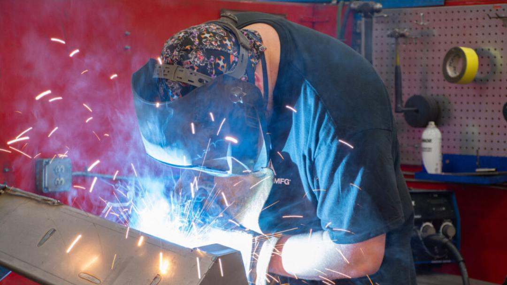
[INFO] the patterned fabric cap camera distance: 1.5 meters
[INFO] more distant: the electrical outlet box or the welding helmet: The electrical outlet box
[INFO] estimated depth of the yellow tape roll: 2.7 meters
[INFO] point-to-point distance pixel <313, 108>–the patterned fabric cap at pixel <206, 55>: 0.3 meters
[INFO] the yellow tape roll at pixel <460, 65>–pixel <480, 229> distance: 0.6 meters
